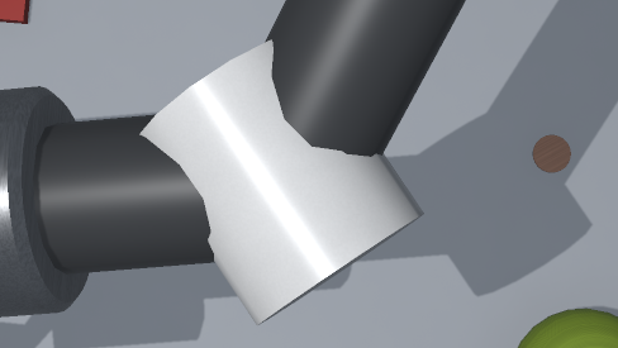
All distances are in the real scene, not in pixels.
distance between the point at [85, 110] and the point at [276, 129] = 36.5cm.
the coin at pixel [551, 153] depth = 65.9cm.
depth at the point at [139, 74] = 67.7cm.
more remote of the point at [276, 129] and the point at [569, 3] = The point at [569, 3].
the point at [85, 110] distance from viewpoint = 67.6cm.
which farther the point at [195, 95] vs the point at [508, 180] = The point at [508, 180].
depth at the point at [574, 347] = 58.4cm.
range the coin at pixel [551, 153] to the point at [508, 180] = 2.9cm.
